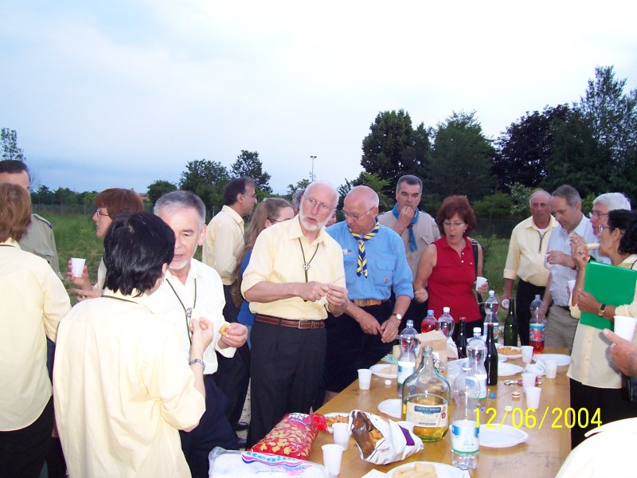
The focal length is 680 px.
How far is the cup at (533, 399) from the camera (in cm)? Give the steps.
Endpoints: (533, 386), (534, 409)
Physical span ≈ 9.4 cm
Apparent span = sqrt((534 - 533)^2 + (409 - 386)^2) = 23 px
Depth = focal length * physical span / apparent span = 680 * 9.4 / 23 = 277.9 cm
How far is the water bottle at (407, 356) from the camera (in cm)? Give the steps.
Endpoints: (411, 320), (399, 393)
Physical span ≈ 32.6 cm
Apparent span = sqrt((411 - 399)^2 + (393 - 320)^2) = 74 px
Depth = focal length * physical span / apparent span = 680 * 32.6 / 74 = 299.6 cm
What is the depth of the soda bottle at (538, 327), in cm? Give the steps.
Endpoints: (537, 294), (537, 352)
Physical span ≈ 34.8 cm
Apparent span = 352 - 294 = 58 px
Depth = focal length * physical span / apparent span = 680 * 34.8 / 58 = 408.0 cm
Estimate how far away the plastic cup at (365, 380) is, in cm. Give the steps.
Endpoints: (364, 368), (364, 390)
Physical span ≈ 10.0 cm
Apparent span = 390 - 368 = 22 px
Depth = focal length * physical span / apparent span = 680 * 10.0 / 22 = 309.1 cm
